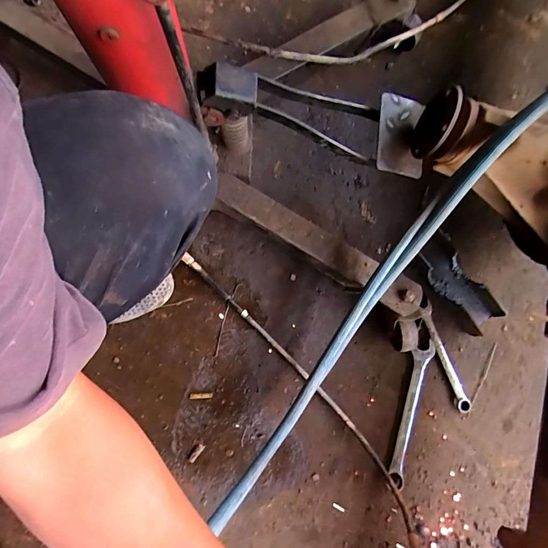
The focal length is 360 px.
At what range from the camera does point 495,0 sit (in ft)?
2.16

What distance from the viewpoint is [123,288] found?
0.28 meters

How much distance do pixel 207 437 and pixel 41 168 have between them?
0.51 meters

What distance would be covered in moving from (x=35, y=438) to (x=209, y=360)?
0.35m

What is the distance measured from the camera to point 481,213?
644mm

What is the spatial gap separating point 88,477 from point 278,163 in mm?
544

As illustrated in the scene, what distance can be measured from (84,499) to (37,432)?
0.201 ft

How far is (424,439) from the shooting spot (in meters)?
0.60

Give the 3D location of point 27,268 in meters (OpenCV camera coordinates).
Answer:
(-0.140, -0.003, 0.203)

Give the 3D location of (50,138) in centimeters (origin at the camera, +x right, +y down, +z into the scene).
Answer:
(-13.8, -8.4, 22.0)

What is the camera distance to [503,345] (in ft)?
2.04

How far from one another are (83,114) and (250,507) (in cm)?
60.2

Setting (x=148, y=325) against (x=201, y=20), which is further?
(x=201, y=20)

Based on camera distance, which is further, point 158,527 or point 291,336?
point 291,336

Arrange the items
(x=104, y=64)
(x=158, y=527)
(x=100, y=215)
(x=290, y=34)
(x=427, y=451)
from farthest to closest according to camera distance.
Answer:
(x=290, y=34) > (x=427, y=451) > (x=104, y=64) > (x=158, y=527) > (x=100, y=215)

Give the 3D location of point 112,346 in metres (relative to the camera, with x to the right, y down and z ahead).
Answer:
(-0.277, 0.125, 0.609)

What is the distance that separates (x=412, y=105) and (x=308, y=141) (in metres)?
0.19

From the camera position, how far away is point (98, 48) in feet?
1.14

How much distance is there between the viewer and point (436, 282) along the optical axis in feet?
2.06

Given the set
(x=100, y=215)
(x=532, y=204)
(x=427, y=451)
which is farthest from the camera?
(x=427, y=451)

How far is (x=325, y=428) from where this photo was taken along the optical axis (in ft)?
1.98

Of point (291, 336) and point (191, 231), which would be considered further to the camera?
point (291, 336)

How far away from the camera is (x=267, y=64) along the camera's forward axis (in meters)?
0.63
